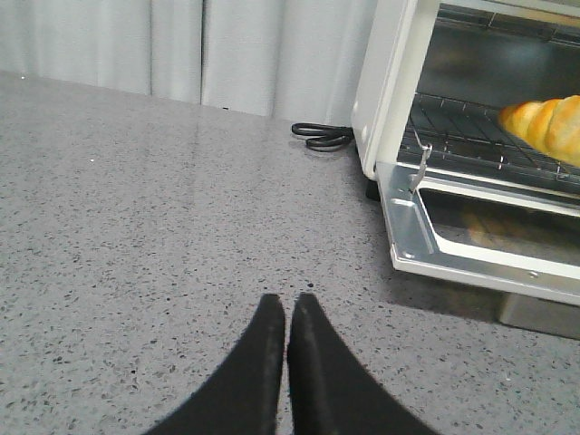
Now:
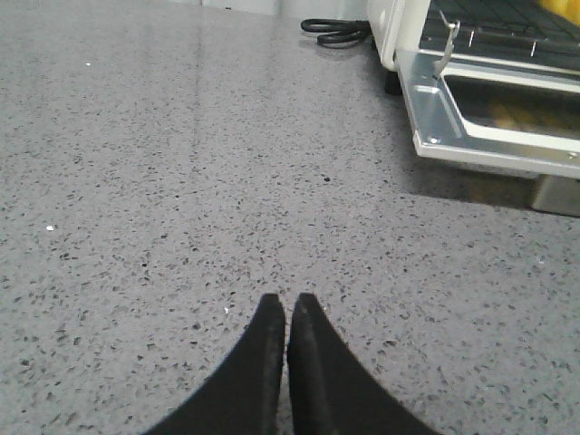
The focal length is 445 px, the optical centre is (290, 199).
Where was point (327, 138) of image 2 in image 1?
[312, 242]
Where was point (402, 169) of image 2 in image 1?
[381, 277]
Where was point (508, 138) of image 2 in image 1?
[476, 255]
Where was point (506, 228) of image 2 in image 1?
[475, 342]
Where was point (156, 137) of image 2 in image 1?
[152, 236]
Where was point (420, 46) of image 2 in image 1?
[398, 159]
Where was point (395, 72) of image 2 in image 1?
[375, 182]
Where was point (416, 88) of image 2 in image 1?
[393, 201]
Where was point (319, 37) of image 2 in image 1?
[308, 140]
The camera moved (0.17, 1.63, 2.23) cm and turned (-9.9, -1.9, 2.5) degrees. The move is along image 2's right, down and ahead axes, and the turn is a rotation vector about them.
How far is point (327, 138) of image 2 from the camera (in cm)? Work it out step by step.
Match in image 1: (312, 242)
Lens distortion: small
With the camera's turn undone = (312, 242) rotated by (9.9, 1.9, -2.5) degrees = (327, 164)
Parallax in y = 164 − 138 = 26 px
Pixels from centre = 164 − 199 = -35 px
Depth = (focal length × move down − pixels from centre × move ahead) / parallax = (445 × 1.63 − (-35) × 2.23) / 26 = (725.35 − (-78.05)) / 26 = 803.4 / 26 = 30.9 cm
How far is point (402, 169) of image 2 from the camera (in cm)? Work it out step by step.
Match in image 1: (381, 277)
Lens distortion: small
With the camera's turn undone = (381, 277) rotated by (9.9, 1.9, -2.5) degrees = (397, 195)
Parallax in y = 195 − 169 = 26 px
Pixels from centre = 195 − 199 = -4 px
Depth = (focal length × move down − pixels from centre × move ahead) / parallax = (445 × 1.63 − (-4) × 2.23) / 26 = (725.35 − (-8.92)) / 26 = 734.27 / 26 = 28.2 cm
